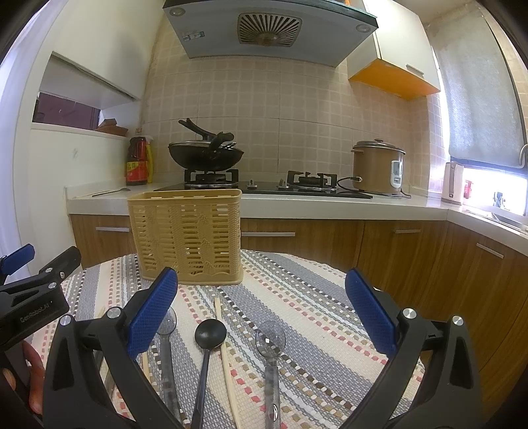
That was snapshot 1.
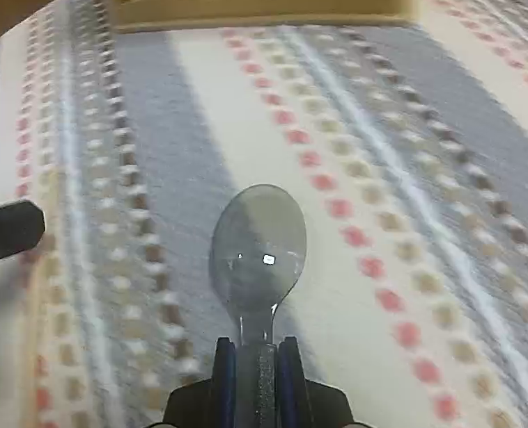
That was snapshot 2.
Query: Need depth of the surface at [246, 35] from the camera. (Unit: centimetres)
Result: 22.1 cm.
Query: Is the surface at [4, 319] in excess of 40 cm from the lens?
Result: No.
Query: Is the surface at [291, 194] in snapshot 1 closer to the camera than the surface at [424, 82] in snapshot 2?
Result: No.
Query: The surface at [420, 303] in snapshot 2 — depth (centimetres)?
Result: 13.0 cm.
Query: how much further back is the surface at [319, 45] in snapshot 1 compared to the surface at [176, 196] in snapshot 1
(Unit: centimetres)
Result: 42.3 cm.
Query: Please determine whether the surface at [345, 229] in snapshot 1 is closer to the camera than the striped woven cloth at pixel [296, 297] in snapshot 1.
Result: No.
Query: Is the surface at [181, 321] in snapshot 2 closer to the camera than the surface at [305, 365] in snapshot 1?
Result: Yes.
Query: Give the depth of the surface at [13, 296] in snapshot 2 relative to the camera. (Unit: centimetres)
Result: 15.4 cm.
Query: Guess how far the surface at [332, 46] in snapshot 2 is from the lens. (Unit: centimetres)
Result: 20.5 cm.
